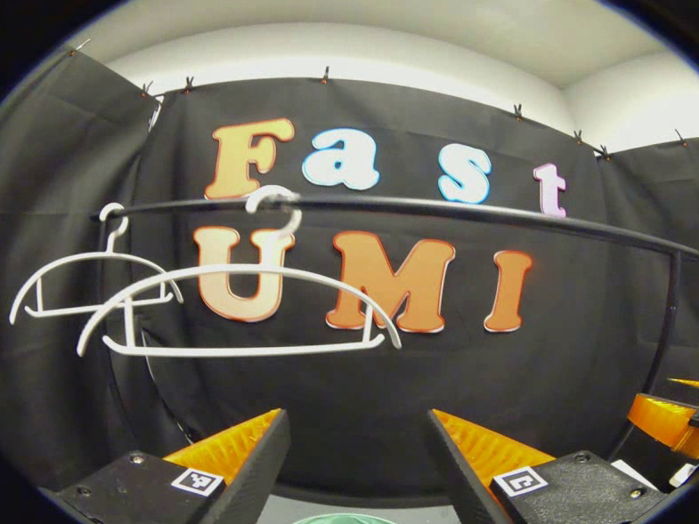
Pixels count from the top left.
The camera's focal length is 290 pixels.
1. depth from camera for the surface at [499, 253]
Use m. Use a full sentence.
From the viewpoint of this photo, the surface at [499, 253] is 0.760 metres away.
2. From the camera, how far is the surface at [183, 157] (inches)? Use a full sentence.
The surface at [183, 157] is at a depth of 31.1 inches.
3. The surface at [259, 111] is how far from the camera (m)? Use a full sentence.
The surface at [259, 111] is at a depth of 0.797 metres.
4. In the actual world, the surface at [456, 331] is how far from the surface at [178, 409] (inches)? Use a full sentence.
distance from the surface at [456, 331] to the surface at [178, 409] is roughly 40.7 inches
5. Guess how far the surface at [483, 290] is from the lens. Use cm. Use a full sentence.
The z-distance from the camera to the surface at [483, 290] is 77.0 centimetres.
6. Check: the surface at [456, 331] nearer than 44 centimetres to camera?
No
